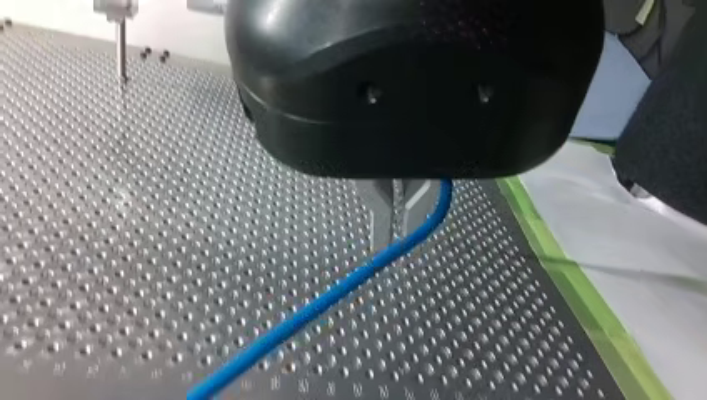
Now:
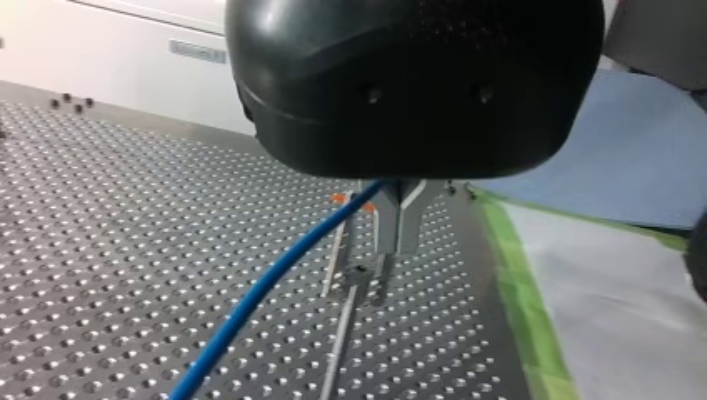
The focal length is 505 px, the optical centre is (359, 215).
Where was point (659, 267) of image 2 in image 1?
[595, 165]
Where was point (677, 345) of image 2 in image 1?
[607, 207]
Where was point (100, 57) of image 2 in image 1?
hidden
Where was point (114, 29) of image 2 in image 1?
out of view
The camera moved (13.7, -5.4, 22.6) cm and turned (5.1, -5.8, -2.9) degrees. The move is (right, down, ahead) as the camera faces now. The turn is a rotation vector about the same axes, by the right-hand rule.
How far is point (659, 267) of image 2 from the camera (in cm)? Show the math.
In image 1: (595, 165)
Lens distortion: small
Corrected for the turn = (595, 165) rotated by (-5.1, 5.8, 2.9) degrees = (661, 223)
Shift in y = 223 - 267 = -44 px
Pixels from centre = 223 - 215 = 8 px
Depth = (focal length * move down - pixels from centre * move ahead) / shift = (505 * (-5.4) - 8 * 22.6) / (-44) = (-2727 - 180.8) / (-44) = -2907.8 / (-44) = 66.1 cm
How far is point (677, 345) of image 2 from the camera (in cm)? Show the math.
In image 1: (607, 207)
Lens distortion: small
Corrected for the turn = (607, 207) rotated by (-5.1, 5.8, 2.9) degrees = (674, 268)
Shift in y = 268 - 345 = -77 px
Pixels from centre = 268 - 215 = 53 px
Depth = (focal length * move down - pixels from centre * move ahead) / shift = (505 * (-5.4) - 53 * 22.6) / (-77) = (-2727 - 1197.8) / (-77) = -3924.8 / (-77) = 51.0 cm
